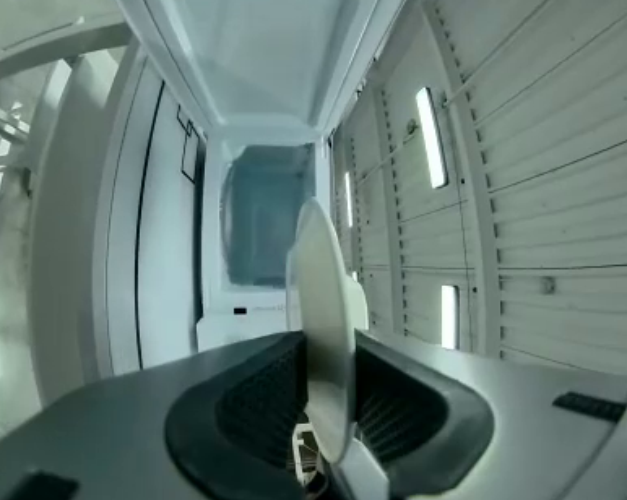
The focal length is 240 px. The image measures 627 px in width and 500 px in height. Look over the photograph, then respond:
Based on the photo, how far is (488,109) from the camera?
1801mm

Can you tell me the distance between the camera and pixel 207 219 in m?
0.412

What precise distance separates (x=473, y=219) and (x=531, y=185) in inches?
24.37

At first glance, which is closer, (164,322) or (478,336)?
(164,322)

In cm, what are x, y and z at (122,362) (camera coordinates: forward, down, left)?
(20.5, 11.8, 18.8)

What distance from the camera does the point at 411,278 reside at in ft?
11.363

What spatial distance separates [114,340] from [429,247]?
128.28 inches

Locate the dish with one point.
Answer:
(315, 306)

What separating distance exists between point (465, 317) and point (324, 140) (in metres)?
2.620

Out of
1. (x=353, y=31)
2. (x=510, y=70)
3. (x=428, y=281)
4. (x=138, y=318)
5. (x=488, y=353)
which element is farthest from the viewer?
(x=428, y=281)

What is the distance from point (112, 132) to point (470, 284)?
9.182 feet

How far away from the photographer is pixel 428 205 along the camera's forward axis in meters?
2.933

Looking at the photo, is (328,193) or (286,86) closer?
(286,86)

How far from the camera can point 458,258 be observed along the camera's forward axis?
244.9 centimetres

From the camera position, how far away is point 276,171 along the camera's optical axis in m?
0.487

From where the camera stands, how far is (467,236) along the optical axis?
2288mm

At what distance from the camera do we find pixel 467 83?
1.876 metres

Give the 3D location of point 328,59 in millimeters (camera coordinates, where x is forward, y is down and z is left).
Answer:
(219, -207, -16)
